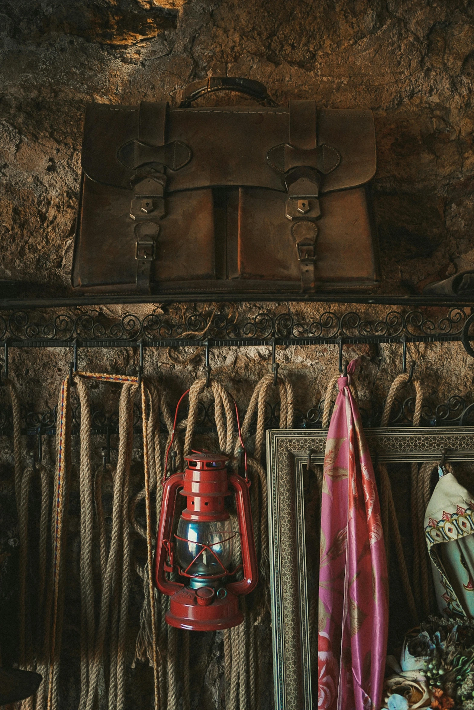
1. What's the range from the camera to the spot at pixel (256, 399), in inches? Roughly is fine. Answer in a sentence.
From the viewpoint of this photo, the spot at pixel (256, 399) is 41 in away.
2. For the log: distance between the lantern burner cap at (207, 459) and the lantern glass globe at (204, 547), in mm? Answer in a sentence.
The 3D distance between the lantern burner cap at (207, 459) and the lantern glass globe at (204, 547) comes to 127 mm.
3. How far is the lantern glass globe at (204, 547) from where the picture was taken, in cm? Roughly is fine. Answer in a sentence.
The camera sees the lantern glass globe at (204, 547) at a depth of 94 cm.
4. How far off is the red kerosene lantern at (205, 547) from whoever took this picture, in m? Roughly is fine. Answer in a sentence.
From where the picture was taken, the red kerosene lantern at (205, 547) is about 0.94 m away.
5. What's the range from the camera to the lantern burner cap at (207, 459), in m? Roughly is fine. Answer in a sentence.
The lantern burner cap at (207, 459) has a depth from the camera of 0.93 m.
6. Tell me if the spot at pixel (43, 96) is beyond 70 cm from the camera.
yes
